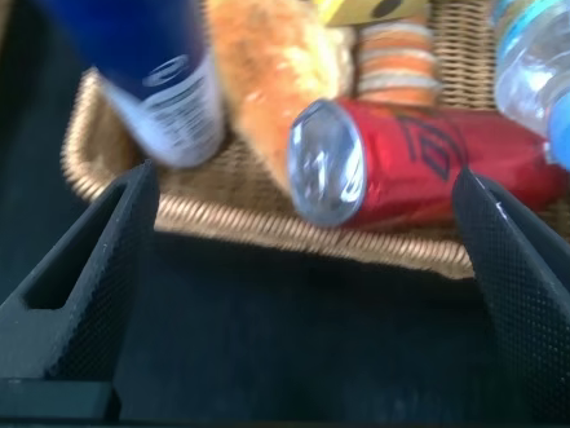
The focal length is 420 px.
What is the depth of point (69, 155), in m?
0.196
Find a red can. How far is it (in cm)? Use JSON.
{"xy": [378, 155], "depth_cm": 16.0}
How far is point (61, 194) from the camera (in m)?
0.261
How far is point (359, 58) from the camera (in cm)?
24.3
